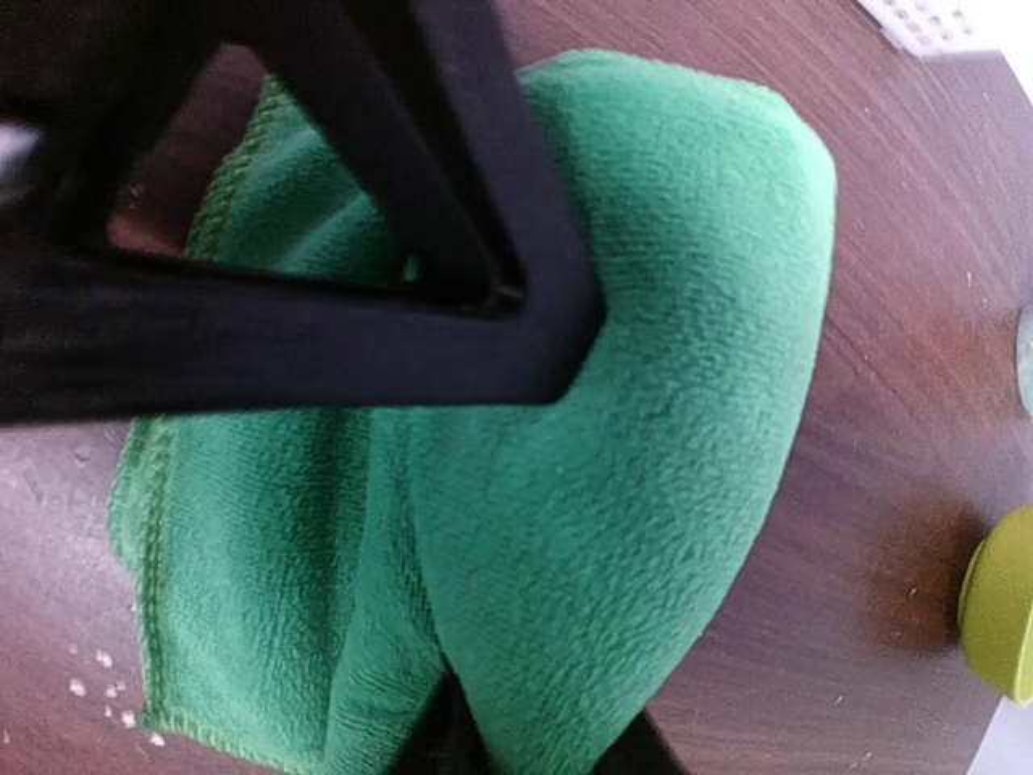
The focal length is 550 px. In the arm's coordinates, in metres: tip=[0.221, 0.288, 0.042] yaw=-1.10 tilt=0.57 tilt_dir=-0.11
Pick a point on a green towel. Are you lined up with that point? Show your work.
Green towel: at (320, 556)
Where the gripper would land: (486, 619)
Error right in the picture ≈ -0.037 m
Error up in the picture ≈ 0.024 m
Picture right, in the arm's axes = (cos(yaw), sin(yaw)) = (cos(-1.10), sin(-1.10)) = (0.454, -0.891)
Picture up, in the arm's axes = (-sin(yaw), cos(yaw)) = (0.891, 0.454)
Move = error right * picture right + error up * picture up = -0.037 * (0.454, -0.891) + 0.024 * (0.891, 0.454) = (0.005, 0.044) m
New position = tip + move = (0.221, 0.288) + (0.005, 0.044) = (0.226, 0.332) m
Length of the move = sqrt(0.005^2 + 0.044^2) = 0.044 m
Lined up (within 0.02 m)? 0.044 >= 0.02, so no
